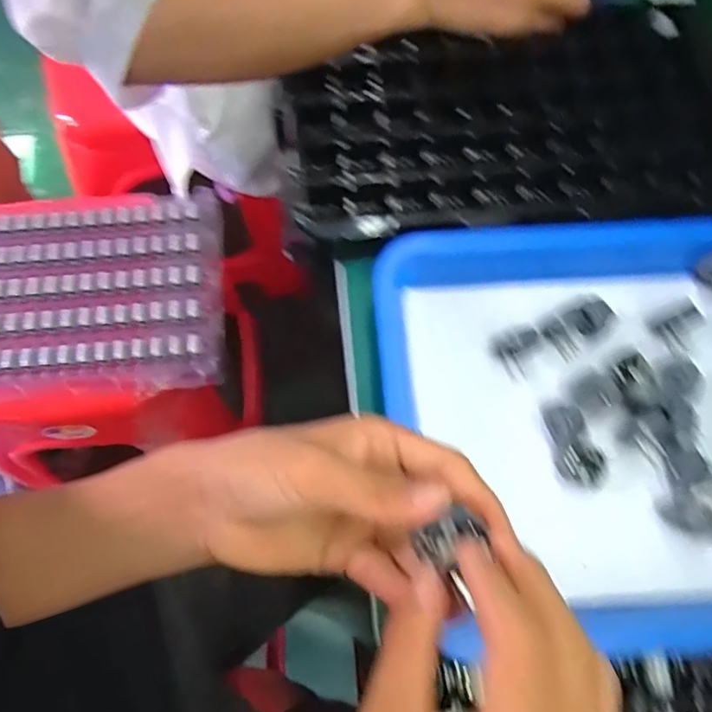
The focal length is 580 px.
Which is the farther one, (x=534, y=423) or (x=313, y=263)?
(x=313, y=263)

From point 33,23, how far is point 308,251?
0.68 m

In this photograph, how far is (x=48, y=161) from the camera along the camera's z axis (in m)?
1.34

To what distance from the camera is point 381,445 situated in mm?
255

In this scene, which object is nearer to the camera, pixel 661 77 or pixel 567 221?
pixel 567 221

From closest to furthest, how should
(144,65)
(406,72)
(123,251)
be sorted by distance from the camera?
(144,65), (406,72), (123,251)

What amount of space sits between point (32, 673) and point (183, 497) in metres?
0.21

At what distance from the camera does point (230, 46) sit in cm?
36.8

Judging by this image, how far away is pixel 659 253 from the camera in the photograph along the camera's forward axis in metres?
0.44

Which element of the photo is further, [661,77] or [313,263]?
[313,263]

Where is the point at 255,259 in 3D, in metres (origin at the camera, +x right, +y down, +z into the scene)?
(-0.187, -0.177, 1.054)

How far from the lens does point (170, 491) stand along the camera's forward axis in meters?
0.26

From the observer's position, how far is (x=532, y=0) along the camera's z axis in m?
0.38

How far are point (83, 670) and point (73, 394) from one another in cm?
31.3

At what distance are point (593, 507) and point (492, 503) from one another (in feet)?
0.57

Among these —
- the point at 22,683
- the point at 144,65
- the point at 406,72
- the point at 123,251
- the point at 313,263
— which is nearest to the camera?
the point at 22,683

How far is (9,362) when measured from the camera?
0.59 m

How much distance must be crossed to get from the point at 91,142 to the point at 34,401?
38.8cm

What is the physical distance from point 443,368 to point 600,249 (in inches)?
5.71

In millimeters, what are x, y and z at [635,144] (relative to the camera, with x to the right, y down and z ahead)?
(220, -167, 472)

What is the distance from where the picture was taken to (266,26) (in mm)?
359

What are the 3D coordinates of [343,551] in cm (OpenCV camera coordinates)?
(-0.7, 8.9, 26.3)

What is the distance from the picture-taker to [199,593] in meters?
0.44
